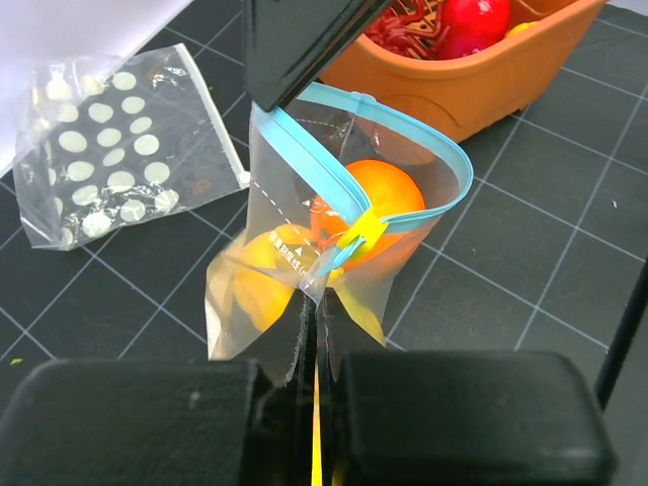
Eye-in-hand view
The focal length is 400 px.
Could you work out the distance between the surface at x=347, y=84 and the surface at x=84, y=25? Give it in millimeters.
Roughly 383mm
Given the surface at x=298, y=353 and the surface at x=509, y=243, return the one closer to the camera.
The surface at x=298, y=353
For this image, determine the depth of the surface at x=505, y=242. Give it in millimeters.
Roughly 420mm
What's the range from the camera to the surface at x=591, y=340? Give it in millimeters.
Roughly 376mm
